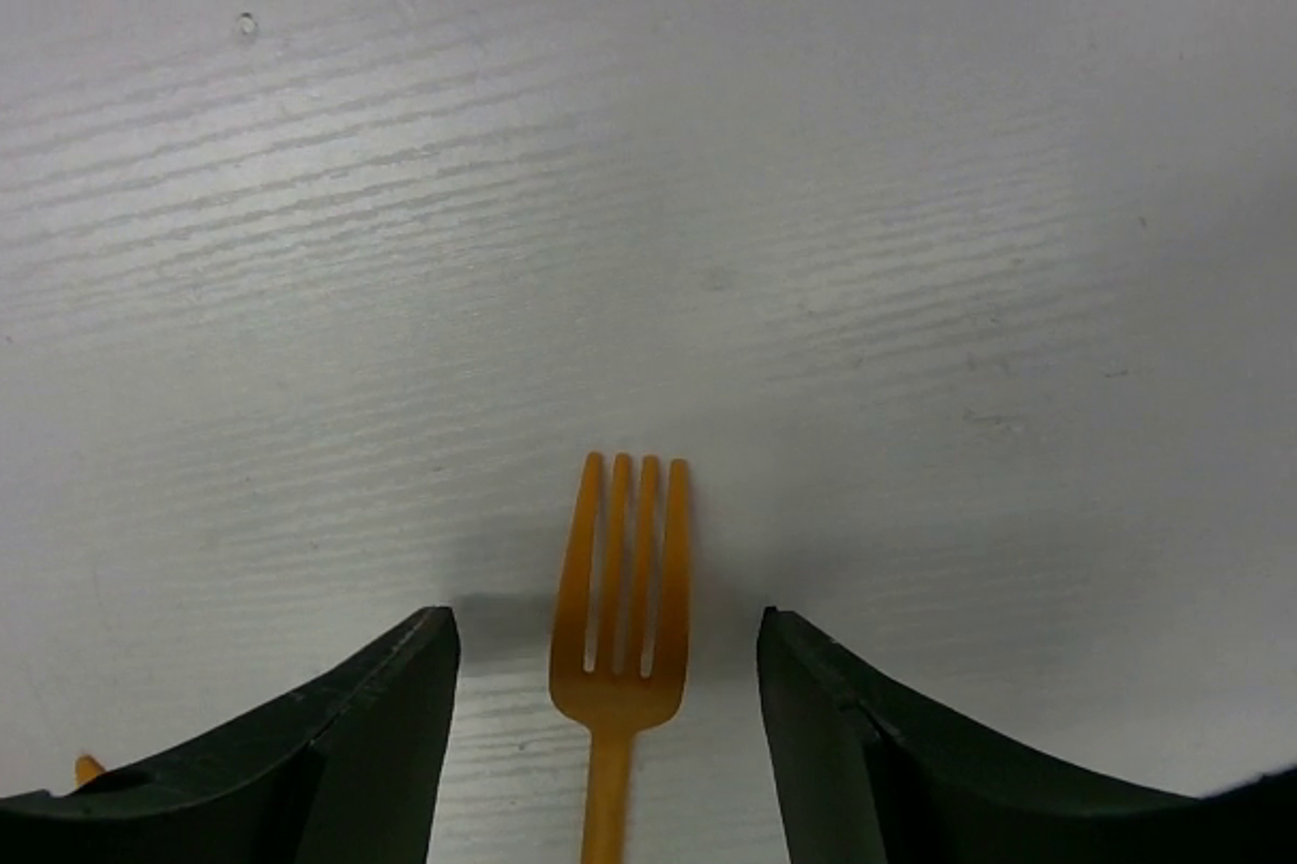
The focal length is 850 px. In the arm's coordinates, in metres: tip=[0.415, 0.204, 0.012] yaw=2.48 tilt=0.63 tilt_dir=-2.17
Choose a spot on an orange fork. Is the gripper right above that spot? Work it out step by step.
Orange fork: at (618, 665)
Going straight down, the gripper lands at: (603, 629)
Offset right in the picture ≈ 0.002 m
Offset up in the picture ≈ -0.005 m
Picture right, in the arm's axes = (cos(yaw), sin(yaw)) = (cos(2.48), sin(2.48)) = (-0.789, 0.614)
Picture up, in the arm's axes = (-sin(yaw), cos(yaw)) = (-0.614, -0.789)
Move = offset right · picture right + offset up · picture up = 0.002 · (-0.789, 0.614) + (-0.005) · (-0.614, -0.789) = (0.001, 0.005) m
Target = tip + move = (0.415, 0.204) + (0.001, 0.005) = (0.416, 0.209) m
Length of the move = √(0.001² + 0.005²) = 0.005 m
Lined up (within 0.02 m)? 0.005 < 0.02, so yes
